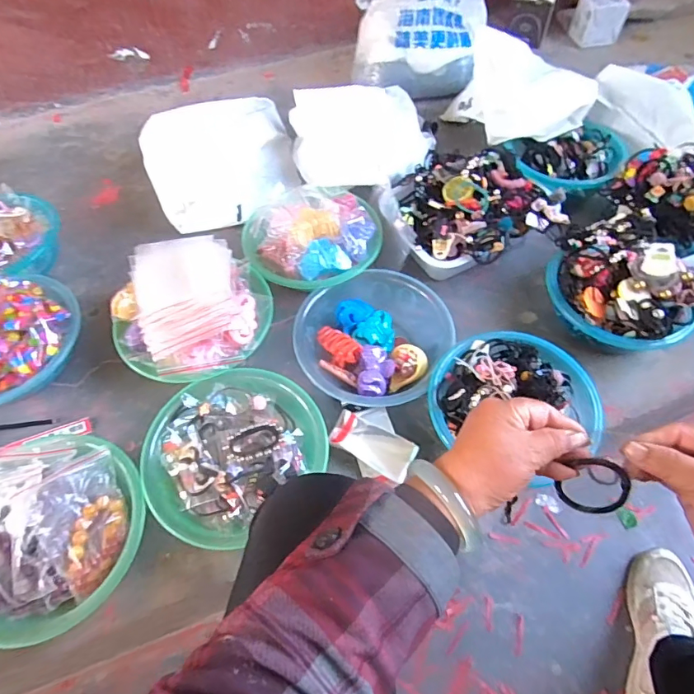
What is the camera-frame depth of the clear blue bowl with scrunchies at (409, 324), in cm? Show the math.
Edge pixels: (292, 338), (456, 338)
Actual span across the line of sight: about 25.9 cm
Span in the image = 456 - 292 = 164 px
Focal length: about 470 px
Distance from the camera = focal length * actual span / span in the image = 470 * 25.9 / 164 = 74.2 cm
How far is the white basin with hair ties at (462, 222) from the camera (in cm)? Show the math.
Edge pixels: (419, 264), (563, 194)
Actual span across the line of sight: about 28.7 cm
Span in the image = sqrt((563 - 419)^2 + (264 - 194)^2) = 160 px
Distance from the camera = focal length * actual span / span in the image = 470 * 28.7 / 160 = 84.3 cm
